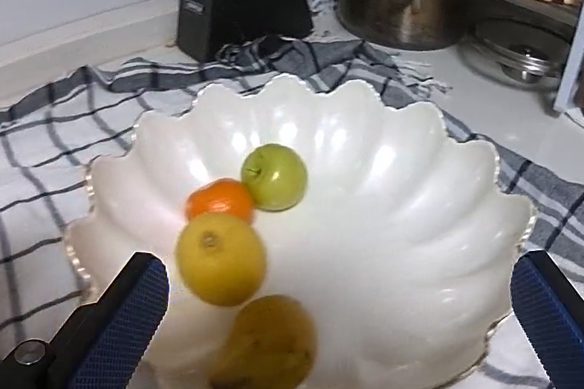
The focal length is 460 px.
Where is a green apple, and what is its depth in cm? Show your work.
Position in the image: (275, 177)
Endpoints: (257, 147), (293, 205)
Apparent span = √((293 - 257)² + (205 - 147)²) = 68 px
Real span ≈ 4.9 cm
Depth = focal length × real span / apparent span = 460 × 4.9 / 68 = 33.1 cm
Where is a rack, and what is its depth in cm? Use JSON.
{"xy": [540, 1], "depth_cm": 45.7}
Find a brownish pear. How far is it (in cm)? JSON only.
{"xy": [267, 351], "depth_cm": 19.9}
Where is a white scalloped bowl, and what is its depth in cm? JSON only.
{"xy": [407, 151], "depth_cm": 35.9}
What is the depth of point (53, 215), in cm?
31.6
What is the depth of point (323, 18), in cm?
68.7
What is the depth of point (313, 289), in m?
0.289
